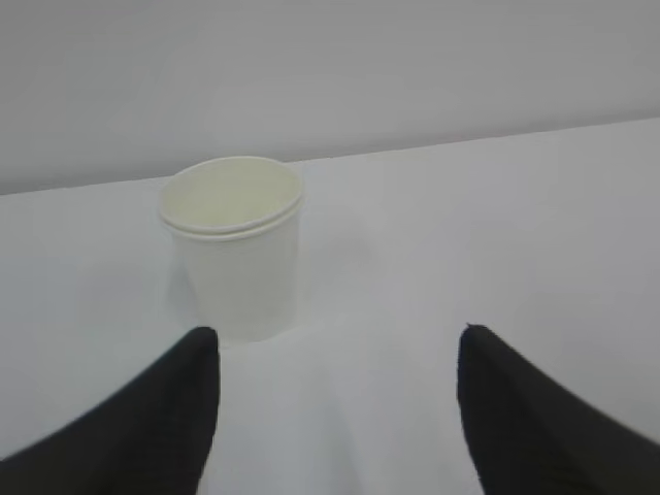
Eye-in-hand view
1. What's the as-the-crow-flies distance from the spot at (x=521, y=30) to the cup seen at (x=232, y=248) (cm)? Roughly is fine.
around 35 cm
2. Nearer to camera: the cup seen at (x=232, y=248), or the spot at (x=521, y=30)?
the cup seen at (x=232, y=248)
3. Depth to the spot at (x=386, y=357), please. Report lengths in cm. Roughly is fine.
around 27 cm
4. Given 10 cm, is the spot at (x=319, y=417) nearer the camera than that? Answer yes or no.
no
